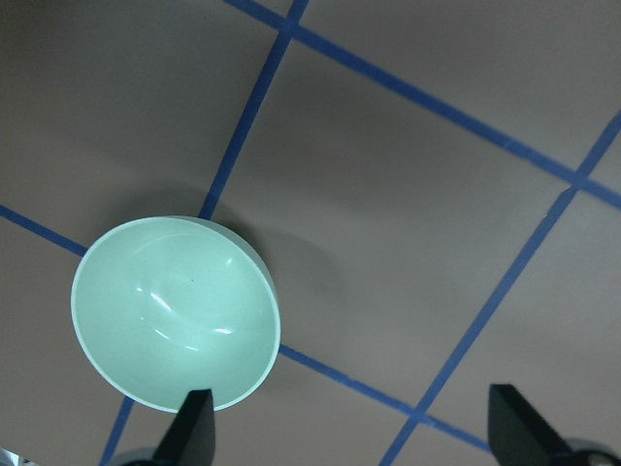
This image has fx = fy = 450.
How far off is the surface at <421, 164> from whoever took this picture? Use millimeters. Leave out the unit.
337

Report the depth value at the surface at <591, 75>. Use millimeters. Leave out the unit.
311

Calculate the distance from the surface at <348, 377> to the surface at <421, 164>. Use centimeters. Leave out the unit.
19.0

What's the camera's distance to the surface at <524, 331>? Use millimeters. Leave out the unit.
364

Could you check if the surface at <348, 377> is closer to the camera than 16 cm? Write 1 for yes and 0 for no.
0

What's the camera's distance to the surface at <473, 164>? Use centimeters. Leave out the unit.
33.4

